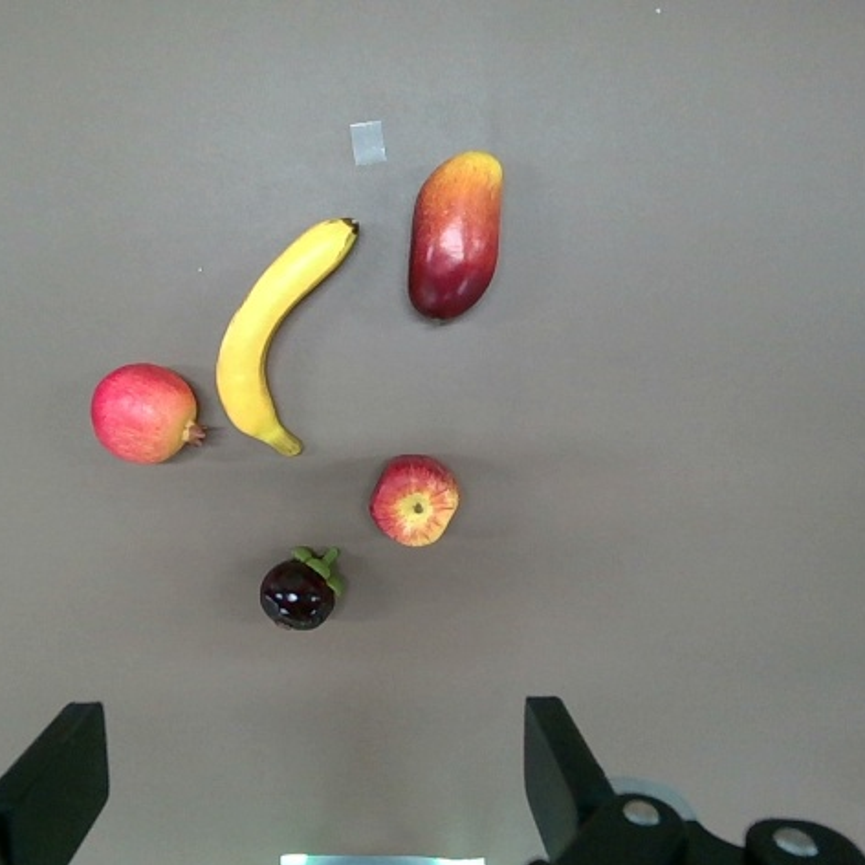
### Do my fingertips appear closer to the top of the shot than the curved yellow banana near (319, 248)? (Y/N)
N

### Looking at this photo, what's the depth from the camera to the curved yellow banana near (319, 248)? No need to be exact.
525 millimetres

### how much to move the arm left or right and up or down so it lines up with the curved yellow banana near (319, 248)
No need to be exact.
left 24 millimetres and up 177 millimetres

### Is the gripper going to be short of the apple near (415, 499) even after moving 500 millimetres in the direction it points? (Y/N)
N

